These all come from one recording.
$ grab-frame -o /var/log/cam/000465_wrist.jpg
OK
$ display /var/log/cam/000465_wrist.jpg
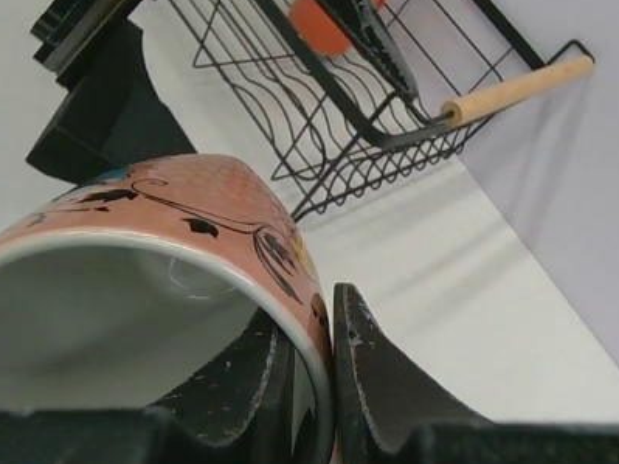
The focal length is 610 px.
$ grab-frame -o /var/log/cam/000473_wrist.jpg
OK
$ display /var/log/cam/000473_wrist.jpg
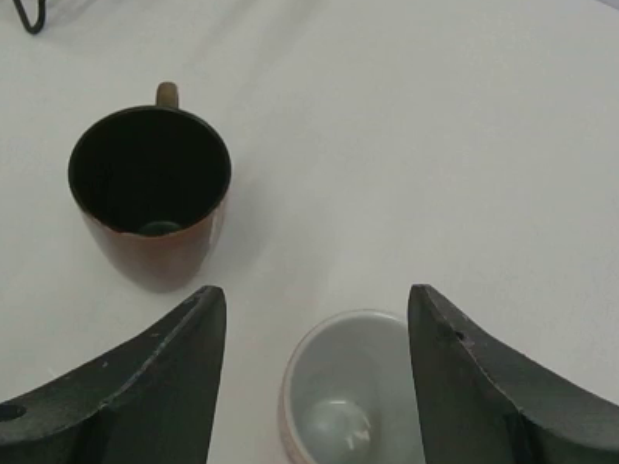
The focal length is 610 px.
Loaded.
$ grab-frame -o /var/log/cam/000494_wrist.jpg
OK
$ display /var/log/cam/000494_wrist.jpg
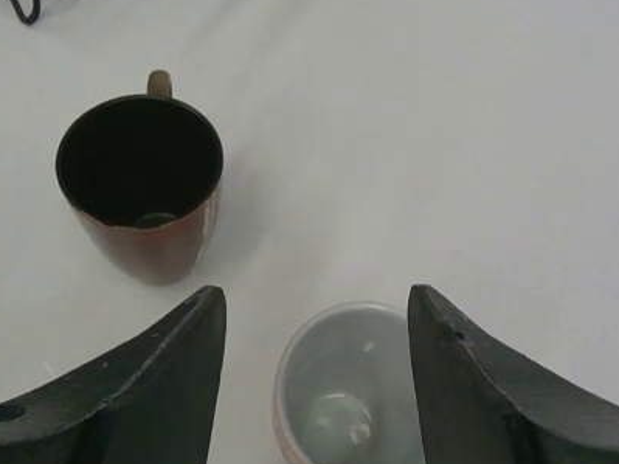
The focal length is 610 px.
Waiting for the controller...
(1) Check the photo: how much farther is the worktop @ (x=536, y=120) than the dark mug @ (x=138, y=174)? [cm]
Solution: around 10.3 cm
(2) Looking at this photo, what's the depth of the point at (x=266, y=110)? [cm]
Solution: around 37.7 cm
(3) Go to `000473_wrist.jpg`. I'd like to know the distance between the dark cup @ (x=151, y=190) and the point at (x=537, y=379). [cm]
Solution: around 25.1 cm
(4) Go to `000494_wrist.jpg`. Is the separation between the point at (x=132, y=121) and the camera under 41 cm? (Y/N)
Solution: Y
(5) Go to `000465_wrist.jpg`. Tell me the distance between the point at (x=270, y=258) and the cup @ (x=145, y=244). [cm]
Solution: around 2.7 cm
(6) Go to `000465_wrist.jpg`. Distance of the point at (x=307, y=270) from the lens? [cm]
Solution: around 14.1 cm
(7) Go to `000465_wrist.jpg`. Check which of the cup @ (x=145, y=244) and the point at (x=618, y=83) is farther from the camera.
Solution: the point at (x=618, y=83)
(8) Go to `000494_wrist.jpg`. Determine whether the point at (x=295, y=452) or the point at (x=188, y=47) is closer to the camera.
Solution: the point at (x=295, y=452)
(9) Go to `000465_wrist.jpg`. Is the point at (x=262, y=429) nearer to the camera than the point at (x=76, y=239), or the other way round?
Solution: the point at (x=262, y=429)
